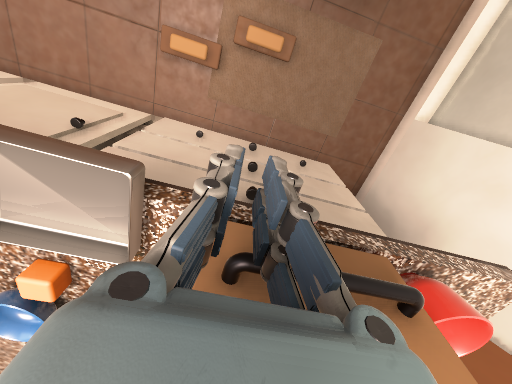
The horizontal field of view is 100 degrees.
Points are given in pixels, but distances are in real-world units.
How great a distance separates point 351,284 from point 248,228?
120 mm

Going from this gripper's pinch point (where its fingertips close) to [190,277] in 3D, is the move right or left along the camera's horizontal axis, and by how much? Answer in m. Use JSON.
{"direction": "left", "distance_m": 0.021}

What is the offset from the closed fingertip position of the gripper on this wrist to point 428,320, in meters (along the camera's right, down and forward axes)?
(0.176, 0.127, 0.064)

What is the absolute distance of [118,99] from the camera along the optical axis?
105.9cm

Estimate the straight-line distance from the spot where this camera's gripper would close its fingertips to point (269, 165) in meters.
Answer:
0.023

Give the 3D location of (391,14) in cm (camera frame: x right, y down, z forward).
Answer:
(57.3, -75.1, 90.9)

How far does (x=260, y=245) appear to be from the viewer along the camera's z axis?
11.8 cm

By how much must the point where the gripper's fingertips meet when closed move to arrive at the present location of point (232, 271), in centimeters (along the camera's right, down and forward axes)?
(-1.4, 6.5, 2.6)

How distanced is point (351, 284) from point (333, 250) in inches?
3.20

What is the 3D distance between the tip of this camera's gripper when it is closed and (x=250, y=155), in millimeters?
792

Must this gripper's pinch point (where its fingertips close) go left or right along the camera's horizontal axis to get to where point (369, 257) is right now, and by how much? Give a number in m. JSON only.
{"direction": "right", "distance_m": 0.151}

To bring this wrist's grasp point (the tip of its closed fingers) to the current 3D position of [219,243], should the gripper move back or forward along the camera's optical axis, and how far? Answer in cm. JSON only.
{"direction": "back", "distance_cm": 3.3}

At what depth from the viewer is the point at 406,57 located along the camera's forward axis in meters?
0.985

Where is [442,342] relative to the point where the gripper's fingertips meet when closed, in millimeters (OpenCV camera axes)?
(175, 137, 46)

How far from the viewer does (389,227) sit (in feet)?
3.365

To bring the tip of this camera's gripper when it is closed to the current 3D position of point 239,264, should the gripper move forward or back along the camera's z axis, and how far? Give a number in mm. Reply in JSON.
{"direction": "forward", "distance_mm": 24}

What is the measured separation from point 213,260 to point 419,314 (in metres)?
0.213

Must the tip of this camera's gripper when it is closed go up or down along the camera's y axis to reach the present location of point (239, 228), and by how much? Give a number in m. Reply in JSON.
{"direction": "down", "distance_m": 0.042}

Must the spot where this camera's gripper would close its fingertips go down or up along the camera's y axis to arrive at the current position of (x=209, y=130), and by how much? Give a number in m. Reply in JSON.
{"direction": "up", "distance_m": 0.304}

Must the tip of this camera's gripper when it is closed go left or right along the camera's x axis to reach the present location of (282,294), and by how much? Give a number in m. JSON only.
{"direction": "right", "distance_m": 0.017}
